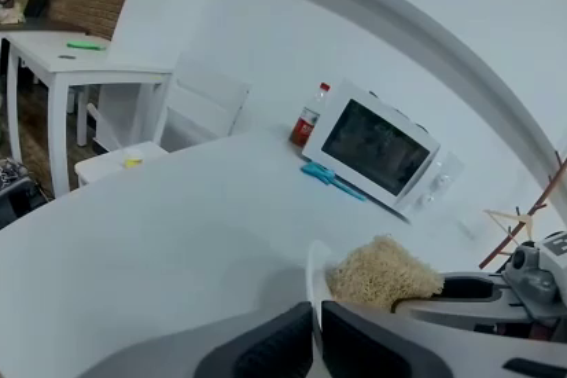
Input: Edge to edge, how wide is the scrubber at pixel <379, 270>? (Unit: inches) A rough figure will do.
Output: about 2in
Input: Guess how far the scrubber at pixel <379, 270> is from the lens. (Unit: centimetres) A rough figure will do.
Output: about 16cm
